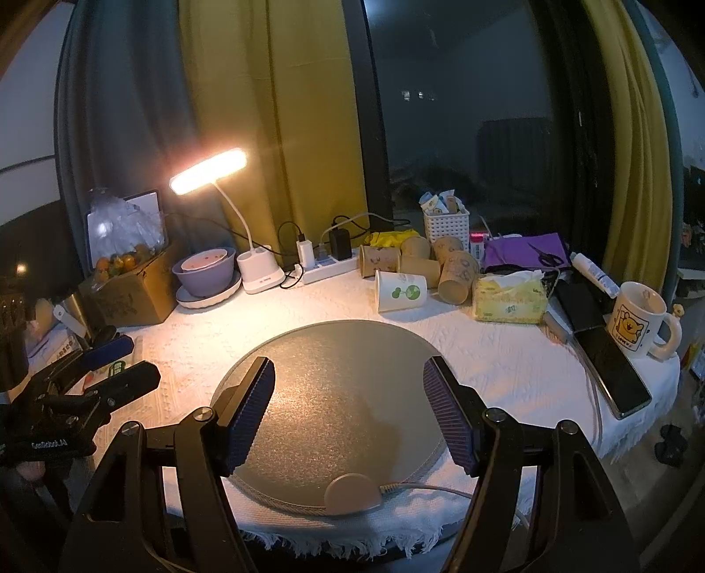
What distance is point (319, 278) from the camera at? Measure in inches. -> I'd estimate 24.3 inches.
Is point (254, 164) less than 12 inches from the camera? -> No.
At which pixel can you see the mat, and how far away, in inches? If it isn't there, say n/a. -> (335, 405), 11.8 inches
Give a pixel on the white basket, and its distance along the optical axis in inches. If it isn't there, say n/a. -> (447, 227), 22.2 inches
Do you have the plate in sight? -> Yes.
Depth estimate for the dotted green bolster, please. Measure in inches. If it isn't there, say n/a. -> n/a
